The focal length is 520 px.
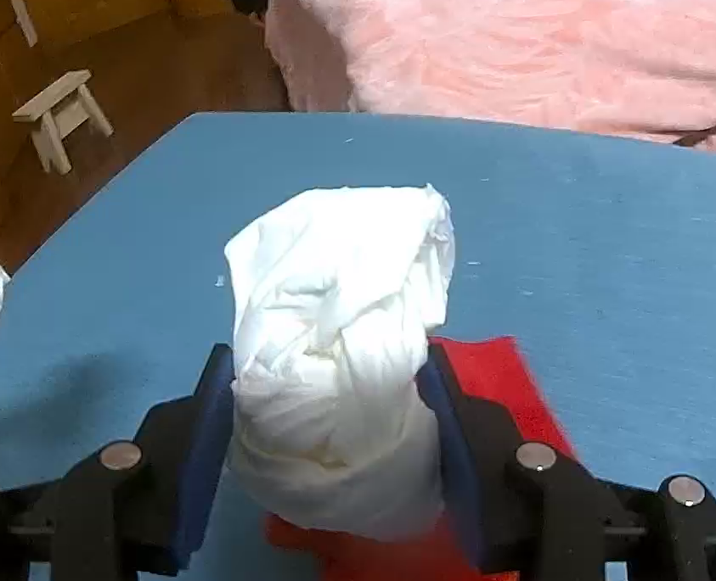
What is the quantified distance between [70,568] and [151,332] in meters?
0.268

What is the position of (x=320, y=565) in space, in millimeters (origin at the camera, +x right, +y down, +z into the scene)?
(-14, 117, 198)

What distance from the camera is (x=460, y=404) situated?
9.4 centimetres

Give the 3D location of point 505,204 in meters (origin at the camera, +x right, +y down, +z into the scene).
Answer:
(0.098, -0.055, 0.331)

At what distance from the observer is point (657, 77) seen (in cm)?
50.4

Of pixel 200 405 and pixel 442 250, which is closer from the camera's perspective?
pixel 200 405

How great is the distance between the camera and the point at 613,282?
0.894 feet

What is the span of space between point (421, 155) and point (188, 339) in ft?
0.712

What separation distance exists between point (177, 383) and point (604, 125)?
474 millimetres

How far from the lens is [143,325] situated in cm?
31.0

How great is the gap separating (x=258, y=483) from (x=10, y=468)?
23.7cm

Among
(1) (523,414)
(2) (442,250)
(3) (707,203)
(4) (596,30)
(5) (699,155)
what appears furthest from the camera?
(4) (596,30)

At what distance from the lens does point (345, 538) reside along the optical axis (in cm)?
17.9

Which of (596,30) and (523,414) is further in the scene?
(596,30)

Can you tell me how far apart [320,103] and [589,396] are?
0.850 m

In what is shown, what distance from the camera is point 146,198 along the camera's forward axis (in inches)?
16.18

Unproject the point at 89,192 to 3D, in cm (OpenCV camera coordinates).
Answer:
(-83.8, -29.3, 145.4)

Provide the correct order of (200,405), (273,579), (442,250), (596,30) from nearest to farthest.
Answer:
1. (200,405)
2. (442,250)
3. (273,579)
4. (596,30)

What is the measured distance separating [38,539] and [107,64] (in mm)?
2920

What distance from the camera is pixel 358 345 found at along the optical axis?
0.335ft

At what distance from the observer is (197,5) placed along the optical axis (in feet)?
8.651

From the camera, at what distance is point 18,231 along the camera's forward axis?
135.0cm
